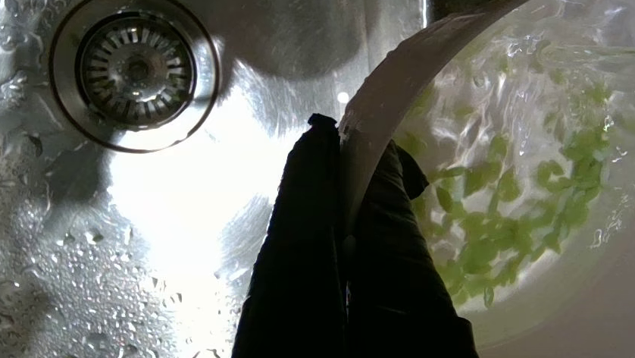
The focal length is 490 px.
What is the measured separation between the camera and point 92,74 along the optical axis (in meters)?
0.333

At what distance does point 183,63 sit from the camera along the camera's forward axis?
0.348 metres

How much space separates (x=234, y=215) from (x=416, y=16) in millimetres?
207

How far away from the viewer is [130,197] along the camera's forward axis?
365 millimetres

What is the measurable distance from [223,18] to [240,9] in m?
0.014

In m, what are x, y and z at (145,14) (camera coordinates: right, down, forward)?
(-0.115, -0.111, 0.331)

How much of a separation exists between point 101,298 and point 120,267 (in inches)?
1.19

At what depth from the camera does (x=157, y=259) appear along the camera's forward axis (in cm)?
38.7

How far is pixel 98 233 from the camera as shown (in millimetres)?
367

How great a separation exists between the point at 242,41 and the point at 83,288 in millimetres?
225

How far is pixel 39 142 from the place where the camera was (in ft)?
1.095

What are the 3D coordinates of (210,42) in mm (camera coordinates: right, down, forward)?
(-74, -96, 348)

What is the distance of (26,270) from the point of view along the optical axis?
360mm

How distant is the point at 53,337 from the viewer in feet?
1.255

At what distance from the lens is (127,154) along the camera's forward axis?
1.164 ft

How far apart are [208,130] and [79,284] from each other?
0.514 feet

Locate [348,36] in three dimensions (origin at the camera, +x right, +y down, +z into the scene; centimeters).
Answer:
(2.4, -10.7, 37.6)

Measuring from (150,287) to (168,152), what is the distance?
112 millimetres
